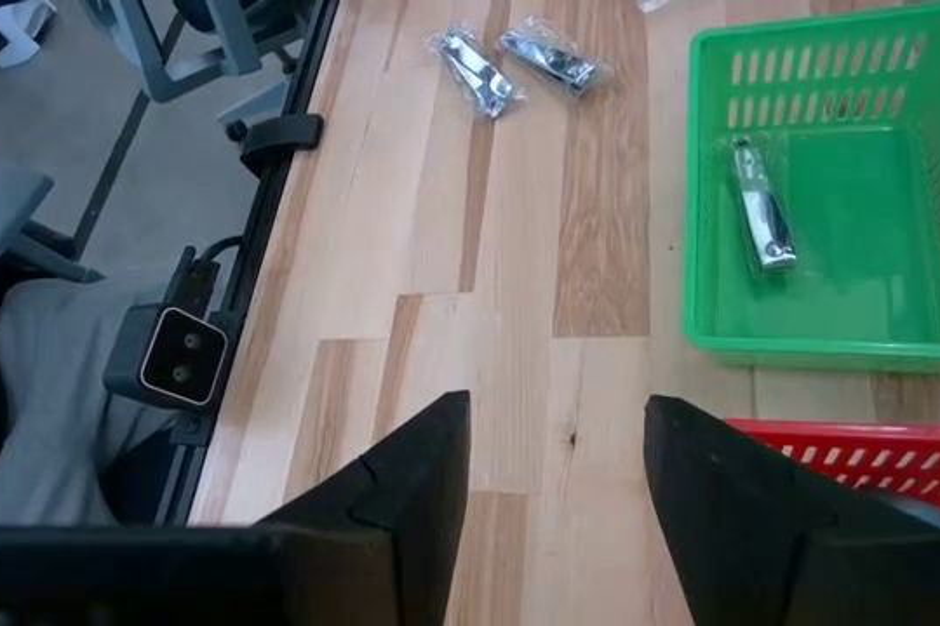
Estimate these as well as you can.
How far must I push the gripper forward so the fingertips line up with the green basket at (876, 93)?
0.181 m

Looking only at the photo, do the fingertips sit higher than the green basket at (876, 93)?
no

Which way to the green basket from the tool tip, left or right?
right

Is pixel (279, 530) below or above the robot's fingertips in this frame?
below

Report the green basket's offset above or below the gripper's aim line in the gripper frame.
up: 0.061 m

